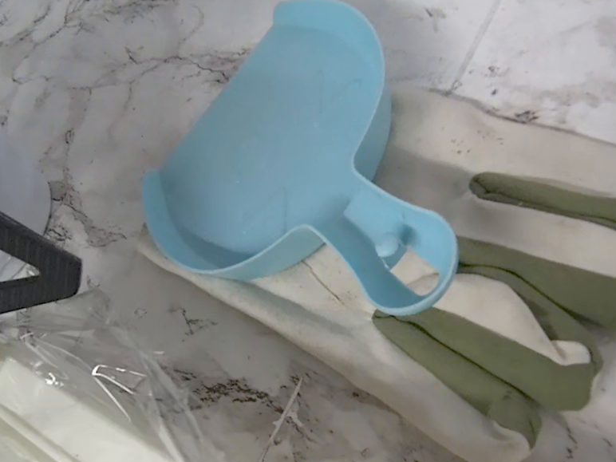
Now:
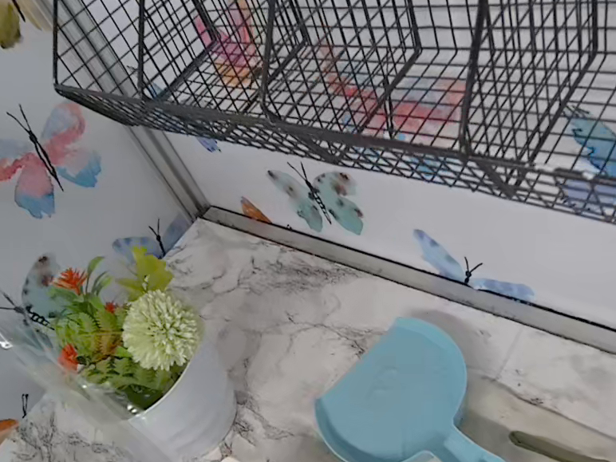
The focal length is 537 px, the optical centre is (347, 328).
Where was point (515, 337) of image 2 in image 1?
[491, 9]
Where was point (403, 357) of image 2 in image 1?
[287, 74]
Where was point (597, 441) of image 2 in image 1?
out of view
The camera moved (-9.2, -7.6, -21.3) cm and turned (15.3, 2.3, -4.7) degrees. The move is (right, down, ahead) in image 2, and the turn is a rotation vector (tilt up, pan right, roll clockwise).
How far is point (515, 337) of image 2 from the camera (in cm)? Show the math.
Same point in image 1: (491, 9)
Lens distortion: small, but non-square pixels can throw off triangulation
Depth: about 51.5 cm
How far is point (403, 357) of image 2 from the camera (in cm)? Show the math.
Same point in image 1: (287, 74)
Lens distortion: small, but non-square pixels can throw off triangulation
Depth: about 52.5 cm
